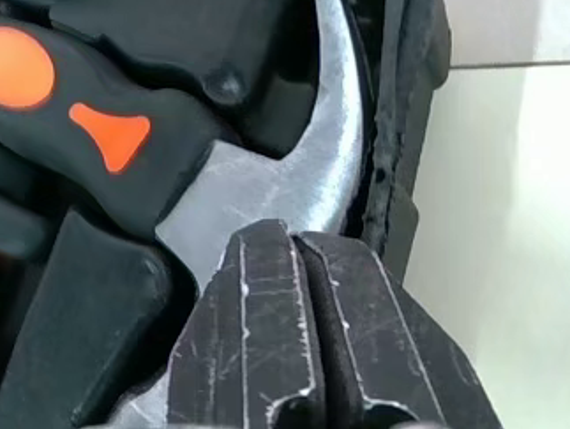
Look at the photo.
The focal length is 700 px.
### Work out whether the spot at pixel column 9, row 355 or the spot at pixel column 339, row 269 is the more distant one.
spot at pixel column 9, row 355

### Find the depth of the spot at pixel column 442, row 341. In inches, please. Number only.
2.8

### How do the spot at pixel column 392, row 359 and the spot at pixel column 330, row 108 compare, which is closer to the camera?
spot at pixel column 392, row 359

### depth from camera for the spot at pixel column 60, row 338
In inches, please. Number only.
5.6

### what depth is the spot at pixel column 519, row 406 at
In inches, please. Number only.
4.8

